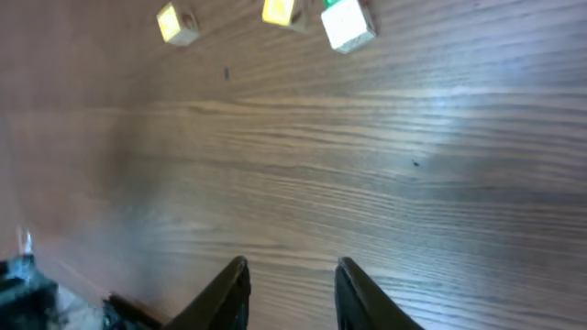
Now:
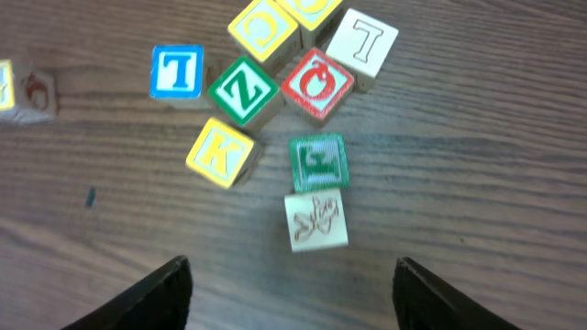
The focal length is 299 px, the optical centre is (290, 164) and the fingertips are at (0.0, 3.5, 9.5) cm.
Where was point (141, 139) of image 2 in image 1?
[243, 27]
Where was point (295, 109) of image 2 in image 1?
out of view
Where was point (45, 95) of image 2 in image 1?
[191, 22]
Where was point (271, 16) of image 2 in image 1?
out of view
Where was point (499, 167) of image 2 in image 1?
out of view
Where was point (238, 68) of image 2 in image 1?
out of view
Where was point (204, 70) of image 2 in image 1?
out of view
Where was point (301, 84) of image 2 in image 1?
out of view
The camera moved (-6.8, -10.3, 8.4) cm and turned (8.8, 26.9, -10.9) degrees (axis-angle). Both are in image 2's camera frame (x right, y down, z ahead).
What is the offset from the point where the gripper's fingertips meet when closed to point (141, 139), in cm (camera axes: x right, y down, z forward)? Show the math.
Same point in image 1: (243, 27)
Lens distortion: small
Without the rotation = (243, 27) rotated by (-8.8, -26.9, 10.9) degrees = (113, 39)
Parallax in y = 39 - 139 = -100 px
Pixels from centre = 39 - 164 = -125 px
Depth = (focal length * move down - pixels from centre * move ahead) / parallax = (299 * (-10.3) - (-125) * 8.4) / (-100) = (-3079.7 - (-1050)) / (-100) = -2029.7 / (-100) = 20.3 cm
Right of the camera = (x - centre x) * depth / focal length = (141 - 290) * 20.3 / 299 = -10.1 cm
Down from the camera = (y - centre y) * depth / focal length = (139 - 164) * 20.3 / 299 = -1.7 cm
From the fingertips = (right, down, depth) - fingertips = (-10.1, -1.7, 20.3) - (0.0, 3.5, 9.5) = (-10.1, -5.2, 10.8) cm
If I closed now, would that point be between the fingertips? no
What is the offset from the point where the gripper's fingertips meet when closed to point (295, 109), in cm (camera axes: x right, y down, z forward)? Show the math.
Same point in image 1: out of view, so can't triangulate
Depth ~ 18.0 cm
Right of the camera = (x - centre x) * depth / focal length = (295 - 290) * 18.0 / 299 = 0.3 cm
Down from the camera = (y - centre y) * depth / focal length = (109 - 164) * 18.0 / 299 = -3.3 cm
From the fingertips = (right, down, depth) - fingertips = (0.3, -3.3, 18.0) - (0.0, 3.5, 9.5) = (0.3, -6.8, 8.5) cm
If I closed now, would that point be between the fingertips? no
